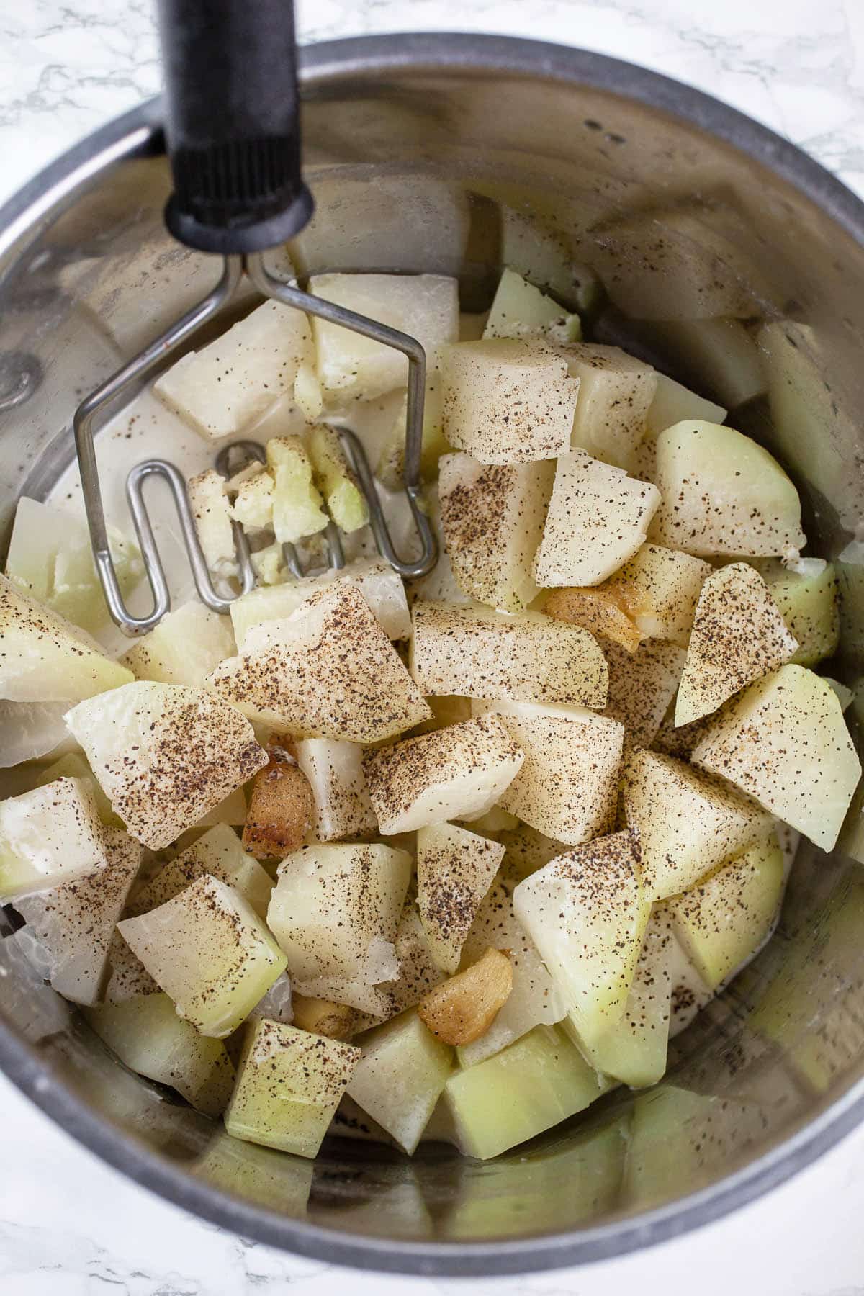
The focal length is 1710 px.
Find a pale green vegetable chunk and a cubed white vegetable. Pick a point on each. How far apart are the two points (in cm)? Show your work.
Pale green vegetable chunk: at (588, 926), depth ≈ 36.3 cm
Cubed white vegetable: at (165, 753), depth ≈ 35.8 cm
Offset across the image ≈ 9.6 cm
Depth offset = 36.3 - 35.8 = 0.5 cm
Straight-line distance = sqrt(offset across the image^2 + depth offset^2) = sqrt(9.6^2 + 0.5^2) = 9.6 cm
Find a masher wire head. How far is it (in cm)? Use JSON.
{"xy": [179, 485], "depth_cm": 39.7}
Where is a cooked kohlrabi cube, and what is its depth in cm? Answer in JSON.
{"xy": [324, 674], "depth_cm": 36.4}
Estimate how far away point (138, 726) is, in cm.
35.8
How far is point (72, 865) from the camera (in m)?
0.356
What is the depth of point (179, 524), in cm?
40.1
